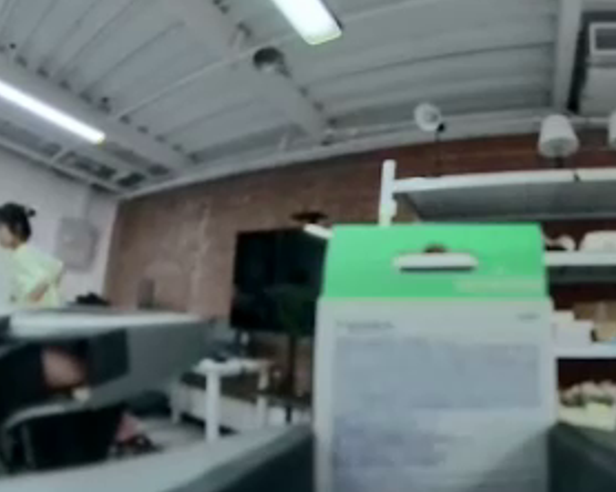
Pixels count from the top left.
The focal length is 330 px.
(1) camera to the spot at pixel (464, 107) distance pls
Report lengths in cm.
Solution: About 245.0 cm.
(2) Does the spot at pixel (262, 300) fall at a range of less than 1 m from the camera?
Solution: No.
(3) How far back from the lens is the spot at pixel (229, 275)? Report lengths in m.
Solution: About 3.360 m.
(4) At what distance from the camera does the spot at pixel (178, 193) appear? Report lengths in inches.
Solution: About 168.6 in.
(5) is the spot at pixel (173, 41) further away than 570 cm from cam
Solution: No.
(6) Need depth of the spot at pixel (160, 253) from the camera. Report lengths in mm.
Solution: About 4193 mm.
